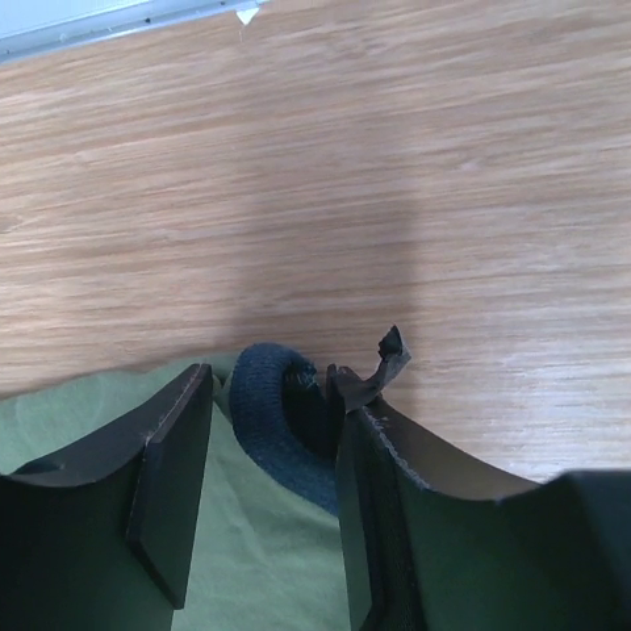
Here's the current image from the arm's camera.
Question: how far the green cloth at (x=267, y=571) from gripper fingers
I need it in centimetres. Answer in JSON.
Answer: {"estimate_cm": 6.8}

